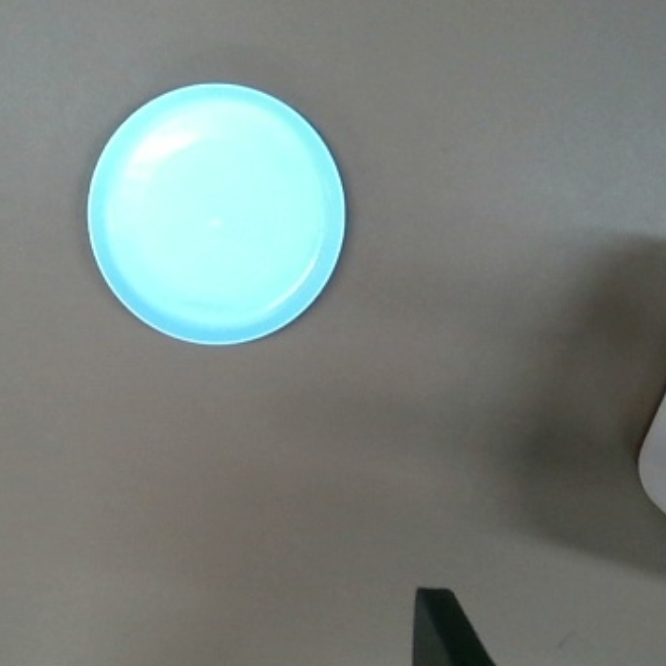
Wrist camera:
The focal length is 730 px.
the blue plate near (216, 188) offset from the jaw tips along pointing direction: 37.6 cm
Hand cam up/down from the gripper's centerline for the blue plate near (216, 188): up
